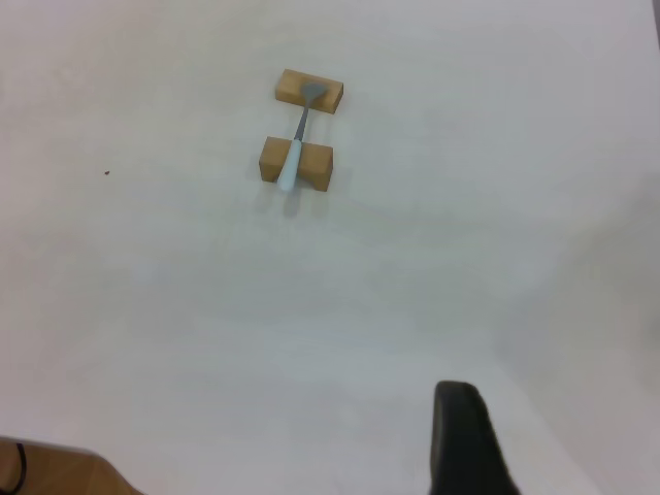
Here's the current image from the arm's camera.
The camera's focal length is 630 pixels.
<question>Measure point (561, 316) to point (301, 277), straight line. I need it in mm.</question>
<answer>approx. 205 millimeters</answer>
<question>Estimate the camera's range to point (15, 239). I need it in mm.</question>
<answer>approx. 533 millimeters</answer>
<question>please estimate depth for point (179, 112)
I need it in mm.</question>
<answer>approx. 603 millimeters</answer>
<question>Depth estimate for point (561, 316), please. I need it in mm.</question>
<answer>approx. 489 millimeters</answer>
<question>Tell me how far it is between point (15, 239) and point (179, 112). I need it in mm.</question>
<answer>approx. 187 millimeters</answer>
